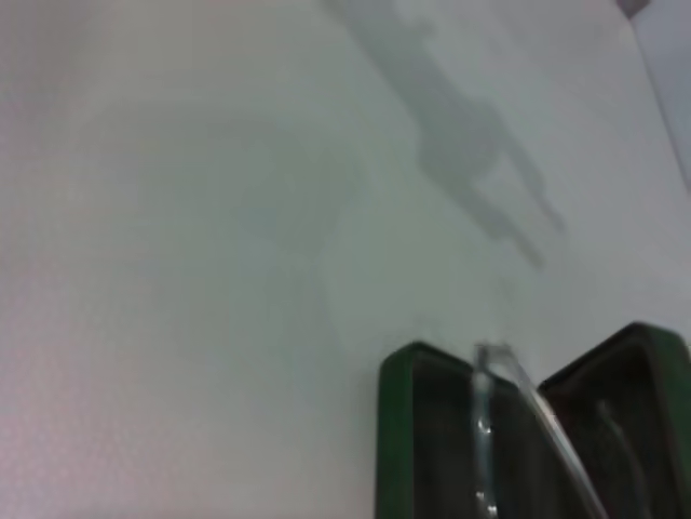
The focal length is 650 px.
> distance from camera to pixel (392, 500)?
Approx. 7.8 in
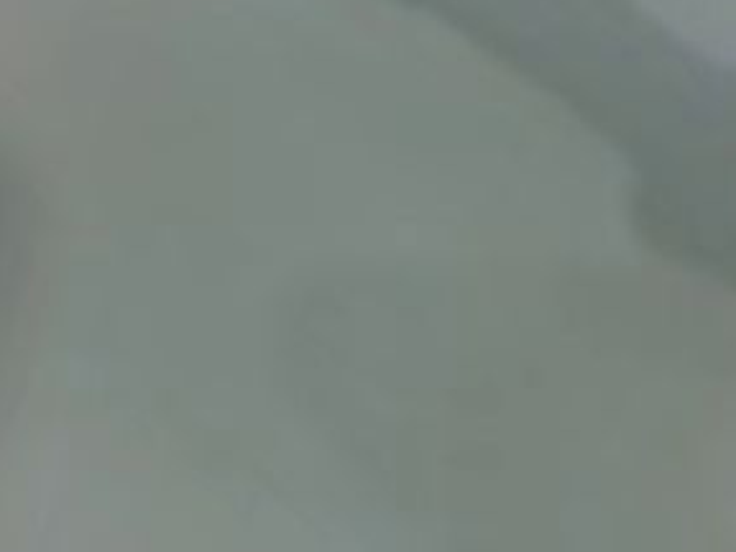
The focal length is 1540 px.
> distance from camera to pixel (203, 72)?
Approx. 13.4 in
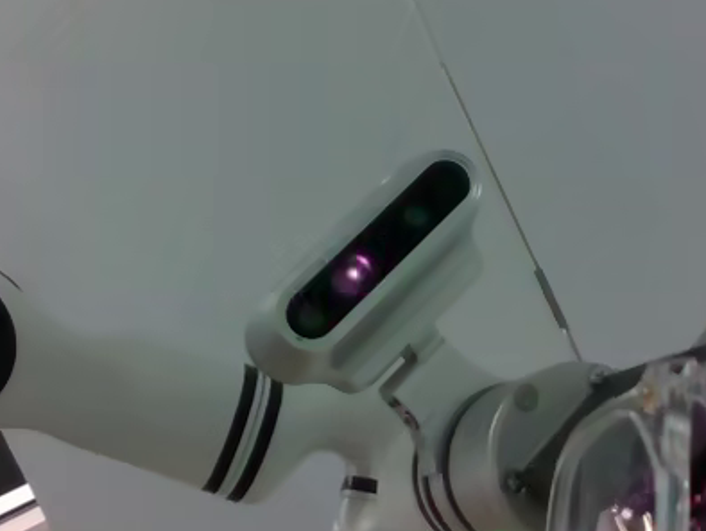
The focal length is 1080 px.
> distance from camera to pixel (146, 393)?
Approx. 17.5 in
